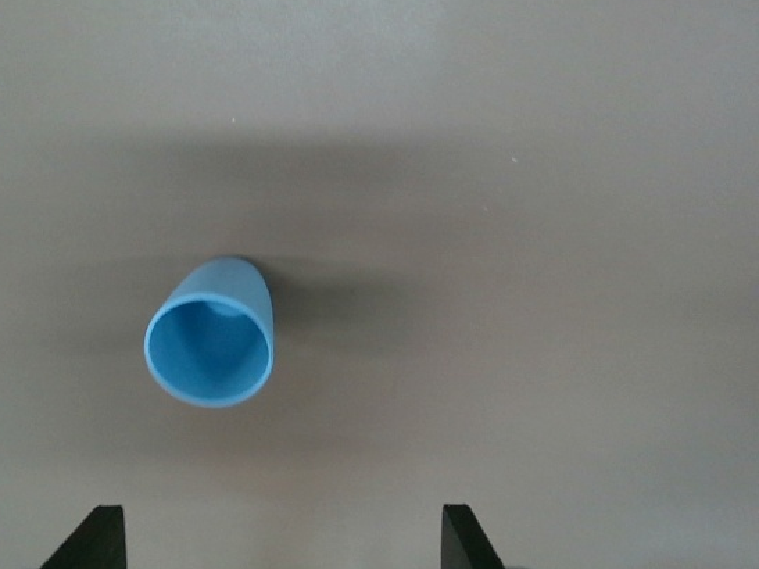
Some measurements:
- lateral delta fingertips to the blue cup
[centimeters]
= 7.5 left
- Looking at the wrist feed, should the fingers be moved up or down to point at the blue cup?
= up
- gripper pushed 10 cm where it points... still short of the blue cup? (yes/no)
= Yes
